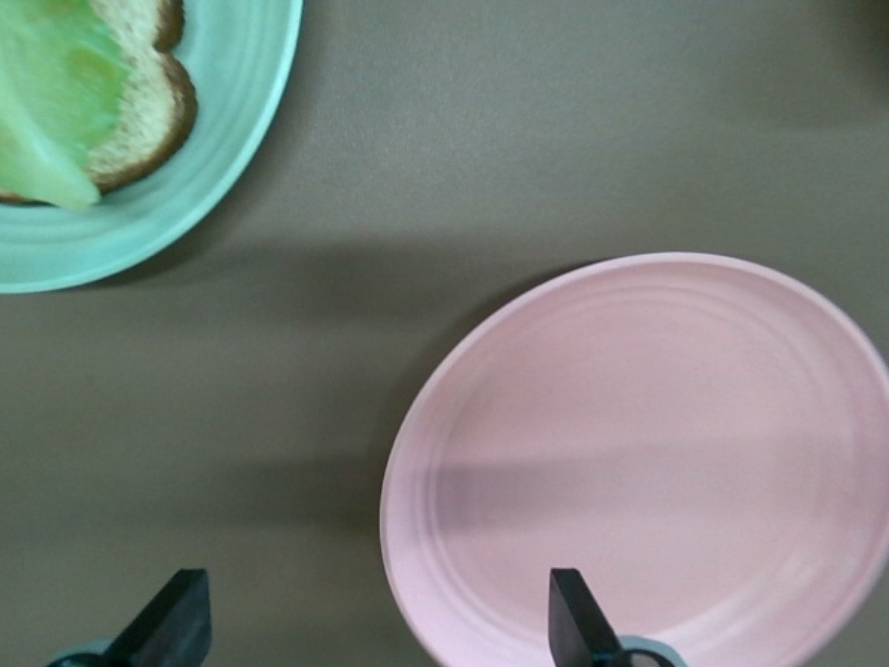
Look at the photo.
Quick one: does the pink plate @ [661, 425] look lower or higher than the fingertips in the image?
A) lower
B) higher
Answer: B)
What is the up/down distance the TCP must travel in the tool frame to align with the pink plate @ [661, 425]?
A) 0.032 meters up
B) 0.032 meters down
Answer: A)
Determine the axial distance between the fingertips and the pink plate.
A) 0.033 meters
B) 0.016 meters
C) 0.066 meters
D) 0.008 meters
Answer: C)
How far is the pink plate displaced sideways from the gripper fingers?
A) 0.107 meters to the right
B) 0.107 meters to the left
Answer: A)
